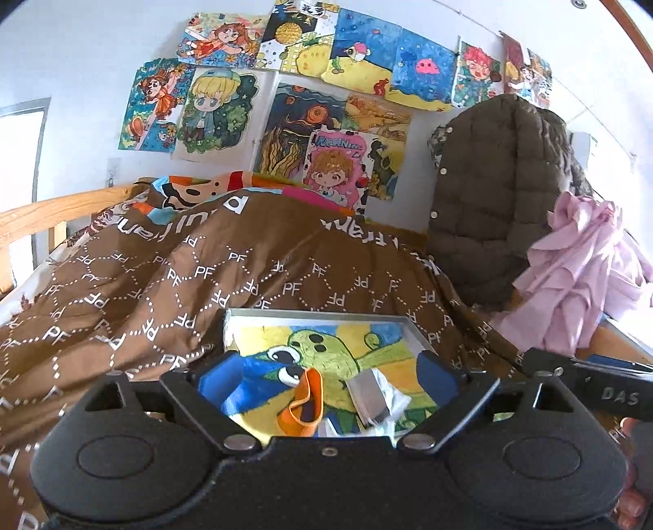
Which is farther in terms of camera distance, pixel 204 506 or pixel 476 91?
pixel 476 91

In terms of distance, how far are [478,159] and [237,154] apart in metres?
0.799

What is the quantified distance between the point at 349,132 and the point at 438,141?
1.064 ft

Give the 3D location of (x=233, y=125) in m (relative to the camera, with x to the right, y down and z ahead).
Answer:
(-0.348, -0.558, 0.951)

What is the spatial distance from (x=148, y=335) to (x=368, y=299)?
1.394ft

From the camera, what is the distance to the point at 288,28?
0.841 metres

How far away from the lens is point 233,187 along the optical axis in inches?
37.84

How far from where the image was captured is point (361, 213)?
1124 millimetres

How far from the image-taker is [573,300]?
1.536 ft

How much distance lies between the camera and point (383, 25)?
2.921ft

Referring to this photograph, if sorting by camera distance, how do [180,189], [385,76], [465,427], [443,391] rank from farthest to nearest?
[385,76], [180,189], [443,391], [465,427]

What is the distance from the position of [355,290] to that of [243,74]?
89.2cm

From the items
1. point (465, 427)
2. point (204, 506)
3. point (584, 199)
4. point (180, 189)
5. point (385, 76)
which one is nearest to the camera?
point (204, 506)

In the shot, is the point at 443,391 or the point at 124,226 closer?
the point at 443,391

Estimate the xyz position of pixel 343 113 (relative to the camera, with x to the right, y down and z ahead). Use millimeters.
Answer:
(46, -616, 1001)

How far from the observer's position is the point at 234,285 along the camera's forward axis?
519 millimetres

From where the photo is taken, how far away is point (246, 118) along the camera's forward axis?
950 millimetres

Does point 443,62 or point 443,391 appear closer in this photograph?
point 443,391

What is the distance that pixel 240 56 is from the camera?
2.809 ft

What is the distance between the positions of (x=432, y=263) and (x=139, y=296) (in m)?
0.686

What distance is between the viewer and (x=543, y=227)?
60.7cm

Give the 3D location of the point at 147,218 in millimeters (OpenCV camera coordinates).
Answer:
(-480, -165, 682)

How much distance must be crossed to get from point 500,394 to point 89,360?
352 mm
